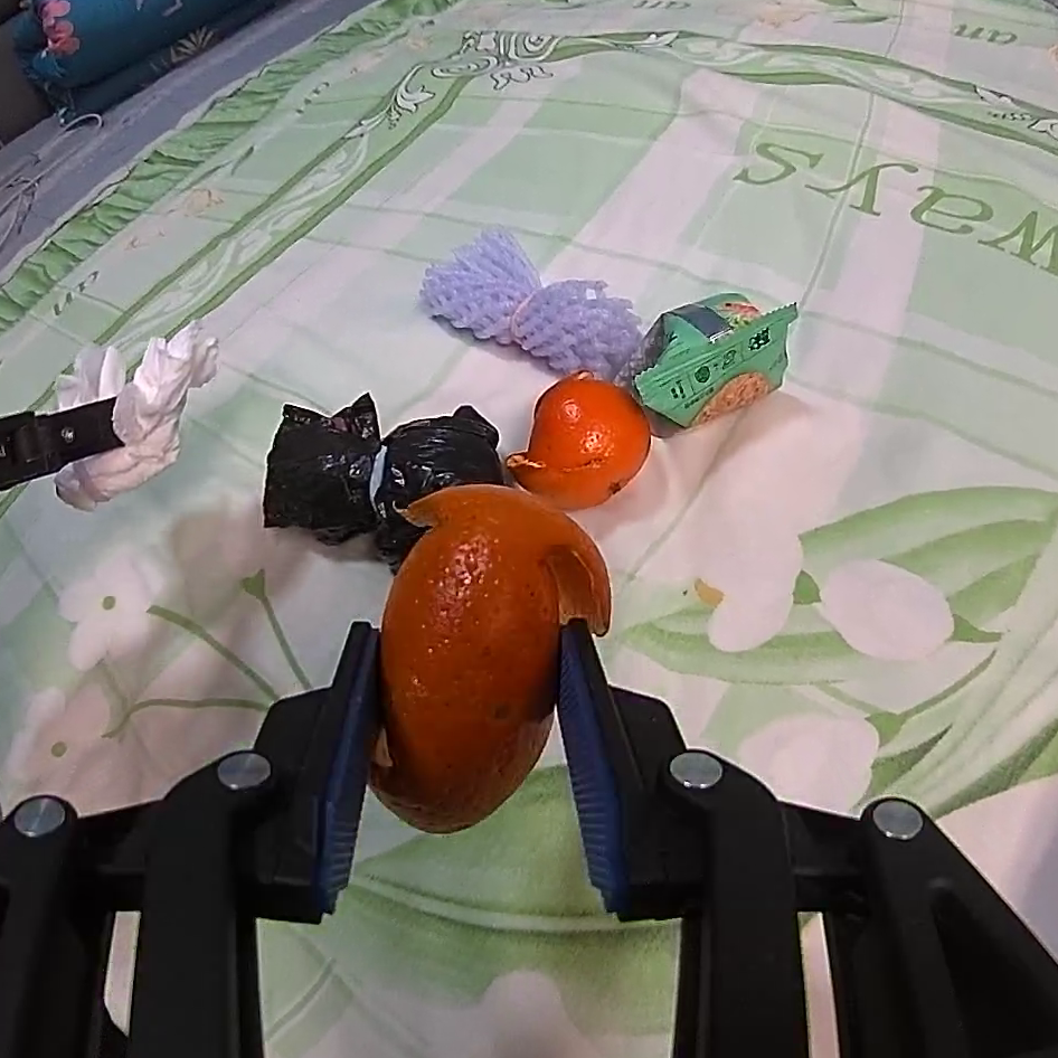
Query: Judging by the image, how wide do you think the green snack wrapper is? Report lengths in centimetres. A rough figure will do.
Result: About 5cm
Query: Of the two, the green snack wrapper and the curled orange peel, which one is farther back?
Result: The green snack wrapper
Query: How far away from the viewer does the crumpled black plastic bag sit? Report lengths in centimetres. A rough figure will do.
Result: About 28cm
